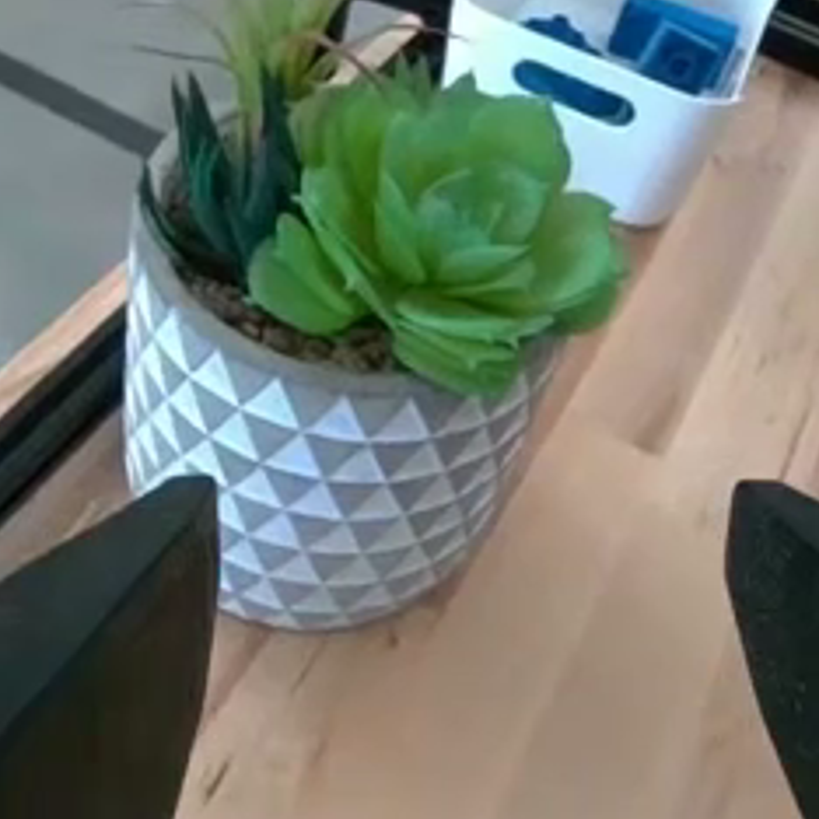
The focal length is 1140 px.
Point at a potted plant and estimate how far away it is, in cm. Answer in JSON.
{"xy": [372, 260], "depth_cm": 27.8}
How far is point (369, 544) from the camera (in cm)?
33.0
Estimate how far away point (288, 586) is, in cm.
34.5
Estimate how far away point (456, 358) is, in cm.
27.2
